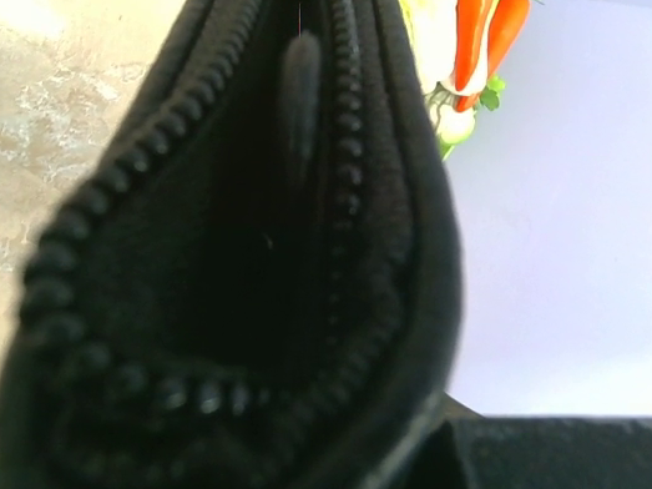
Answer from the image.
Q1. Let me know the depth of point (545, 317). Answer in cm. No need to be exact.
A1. 76 centimetres.

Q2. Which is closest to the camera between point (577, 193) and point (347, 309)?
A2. Point (347, 309) is in front.

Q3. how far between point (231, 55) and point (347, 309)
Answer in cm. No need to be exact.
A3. That's roughly 4 centimetres.

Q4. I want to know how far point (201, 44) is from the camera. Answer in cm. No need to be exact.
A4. It's 8 centimetres away.

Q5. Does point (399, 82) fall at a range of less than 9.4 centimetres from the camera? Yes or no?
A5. yes

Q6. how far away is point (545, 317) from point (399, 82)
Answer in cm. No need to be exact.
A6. It's about 78 centimetres.

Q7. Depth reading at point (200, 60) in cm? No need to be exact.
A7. Close to 7 centimetres.

